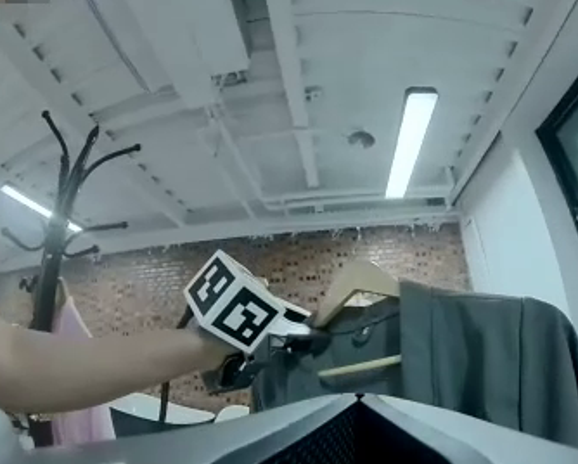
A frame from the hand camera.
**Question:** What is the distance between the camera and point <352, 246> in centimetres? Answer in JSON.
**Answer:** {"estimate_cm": 286}

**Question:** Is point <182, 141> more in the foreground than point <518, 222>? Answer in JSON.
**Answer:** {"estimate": false}

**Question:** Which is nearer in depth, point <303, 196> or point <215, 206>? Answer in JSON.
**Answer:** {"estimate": "point <303, 196>"}

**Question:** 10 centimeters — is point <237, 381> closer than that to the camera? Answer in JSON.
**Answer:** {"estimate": false}

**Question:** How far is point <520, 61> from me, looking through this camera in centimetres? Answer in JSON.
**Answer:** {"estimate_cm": 121}

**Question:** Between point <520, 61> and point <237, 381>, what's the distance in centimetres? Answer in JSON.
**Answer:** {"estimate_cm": 230}

